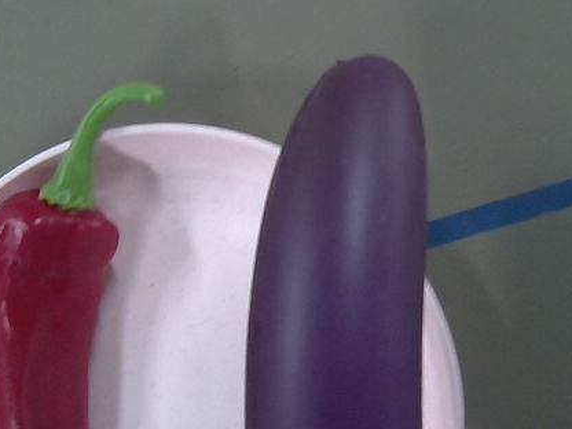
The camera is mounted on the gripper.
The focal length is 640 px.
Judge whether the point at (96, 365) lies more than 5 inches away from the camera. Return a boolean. True
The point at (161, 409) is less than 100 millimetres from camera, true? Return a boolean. False
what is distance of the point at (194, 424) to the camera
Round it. 24 centimetres.
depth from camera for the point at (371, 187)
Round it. 12 centimetres.
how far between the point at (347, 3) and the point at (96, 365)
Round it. 17 centimetres.
